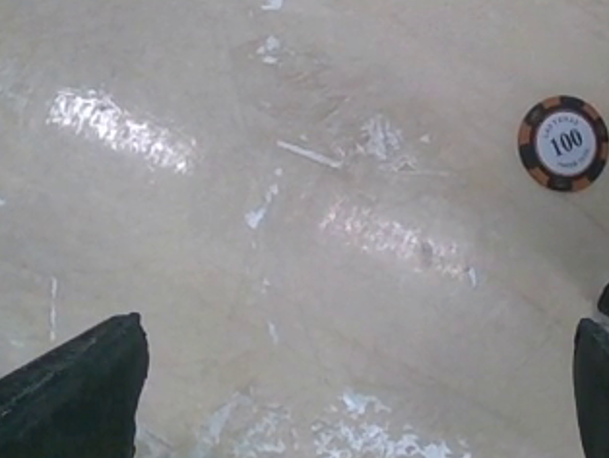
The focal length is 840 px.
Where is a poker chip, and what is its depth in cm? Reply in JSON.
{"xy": [559, 132], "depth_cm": 34.7}
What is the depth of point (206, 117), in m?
0.319
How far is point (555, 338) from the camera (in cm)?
34.4
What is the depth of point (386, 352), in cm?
32.9
